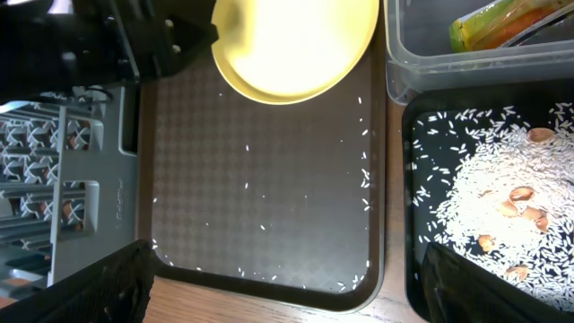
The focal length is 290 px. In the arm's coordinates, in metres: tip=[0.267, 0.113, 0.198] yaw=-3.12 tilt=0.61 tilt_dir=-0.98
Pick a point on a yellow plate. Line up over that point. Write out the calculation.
Yellow plate: pixel (291, 44)
Going straight down, the gripper lands at: (358, 210)
Error right in the picture ≈ -0.068 m
Error up in the picture ≈ 0.177 m
Picture right, in the arm's axes = (cos(yaw), sin(yaw)) = (cos(-3.12), sin(-3.12)) = (-1.000, -0.022)
Picture up, in the arm's axes = (-sin(yaw), cos(yaw)) = (0.022, -1.000)
Move = error right * picture right + error up * picture up = -0.068 * (-1.000, -0.022) + 0.177 * (0.022, -1.000) = (0.072, -0.176) m
New position = tip + move = (0.267, 0.113) + (0.072, -0.176) = (0.339, -0.063) m
Distance to move = sqrt(0.072^2 + (-0.176)^2) = 0.190 m
Already lined up (within 0.02 m)? 0.190 >= 0.02, so no
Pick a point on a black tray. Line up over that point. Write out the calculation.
Black tray: pixel (316, 243)
Going straight down, the gripper lands at: (358, 210)
Error right in the picture ≈ -0.043 m
Error up in the picture ≈ -0.035 m
Picture right, in the arm's axes = (cos(yaw), sin(yaw)) = (cos(-3.12), sin(-3.12)) = (-1.000, -0.022)
Picture up, in the arm's axes = (-sin(yaw), cos(yaw)) = (0.022, -1.000)
Move = error right * picture right + error up * picture up = -0.043 * (-1.000, -0.022) + (-0.035) * (0.022, -1.000) = (0.042, 0.036) m
New position = tip + move = (0.267, 0.113) + (0.042, 0.036) = (0.309, 0.149) m
Distance to move = sqrt(0.042^2 + 0.036^2) = 0.055 m
Already lined up (within 0.02 m)? 0.055 >= 0.02, so no
